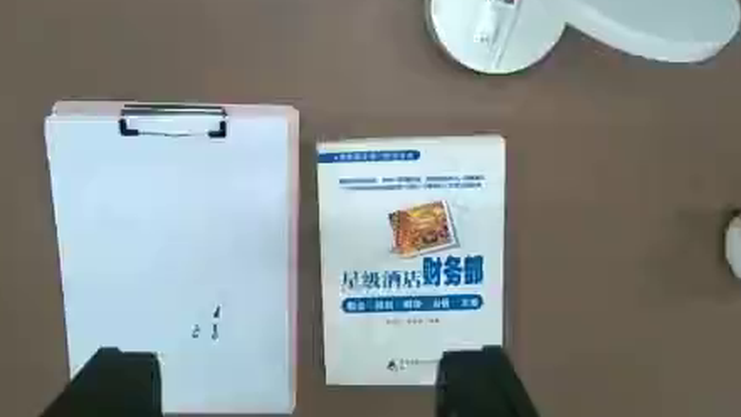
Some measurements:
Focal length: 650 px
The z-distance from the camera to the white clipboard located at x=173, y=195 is 59.8 cm.
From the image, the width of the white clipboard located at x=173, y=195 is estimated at 22.2 cm.
